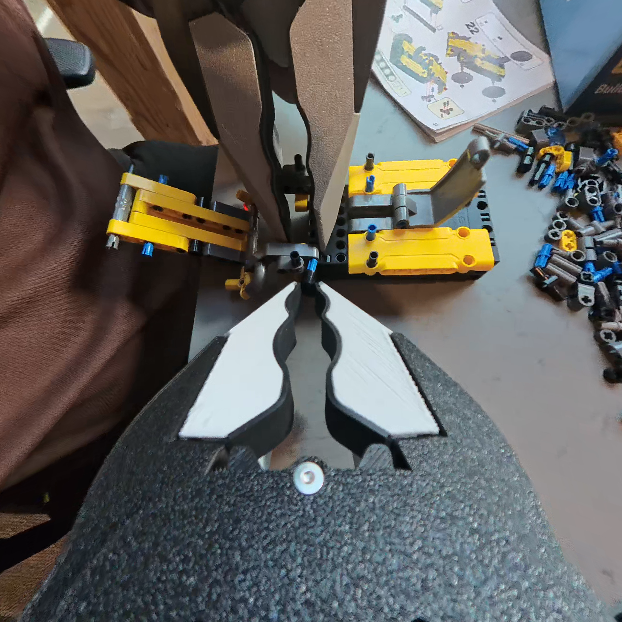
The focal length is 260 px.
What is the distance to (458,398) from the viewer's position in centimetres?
7.3

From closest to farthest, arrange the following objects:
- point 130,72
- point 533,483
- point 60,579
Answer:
1. point 60,579
2. point 533,483
3. point 130,72

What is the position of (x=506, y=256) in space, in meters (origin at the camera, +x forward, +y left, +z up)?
(0.166, -0.124, 0.035)

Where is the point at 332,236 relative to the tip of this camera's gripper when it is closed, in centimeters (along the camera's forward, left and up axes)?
(0.0, -1.3, 2.9)

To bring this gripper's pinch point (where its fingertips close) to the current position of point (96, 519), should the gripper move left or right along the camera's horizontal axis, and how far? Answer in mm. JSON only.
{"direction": "left", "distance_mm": 40}

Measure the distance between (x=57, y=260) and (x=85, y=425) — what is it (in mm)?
122

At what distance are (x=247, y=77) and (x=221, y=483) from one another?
0.483 feet

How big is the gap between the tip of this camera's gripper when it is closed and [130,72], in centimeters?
97.2

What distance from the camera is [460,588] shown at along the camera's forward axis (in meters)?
0.039

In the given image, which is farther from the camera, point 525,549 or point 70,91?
point 70,91

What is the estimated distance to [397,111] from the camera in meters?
0.213

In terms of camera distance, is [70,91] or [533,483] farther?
[70,91]

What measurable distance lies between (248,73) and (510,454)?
0.161 m

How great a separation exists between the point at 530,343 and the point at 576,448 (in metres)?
0.054

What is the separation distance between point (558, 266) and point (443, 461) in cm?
16.3

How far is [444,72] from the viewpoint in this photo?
0.218 m

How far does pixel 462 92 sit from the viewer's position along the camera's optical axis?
21.0 cm

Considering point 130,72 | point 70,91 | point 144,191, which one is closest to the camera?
point 144,191

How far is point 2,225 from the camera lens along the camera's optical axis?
155 mm

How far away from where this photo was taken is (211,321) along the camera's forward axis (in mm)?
172

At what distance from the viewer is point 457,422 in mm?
67

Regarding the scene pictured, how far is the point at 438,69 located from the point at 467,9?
0.070 meters

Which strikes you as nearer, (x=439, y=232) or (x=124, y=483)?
(x=124, y=483)

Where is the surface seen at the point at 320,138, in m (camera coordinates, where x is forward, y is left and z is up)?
(0.118, -0.004, 0.078)

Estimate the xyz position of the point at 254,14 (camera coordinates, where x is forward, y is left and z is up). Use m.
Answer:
(0.114, 0.025, 0.129)

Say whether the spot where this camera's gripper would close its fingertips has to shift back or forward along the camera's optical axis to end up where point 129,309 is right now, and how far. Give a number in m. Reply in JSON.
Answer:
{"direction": "forward", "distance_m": 0.057}

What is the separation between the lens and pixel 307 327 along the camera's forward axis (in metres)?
0.164
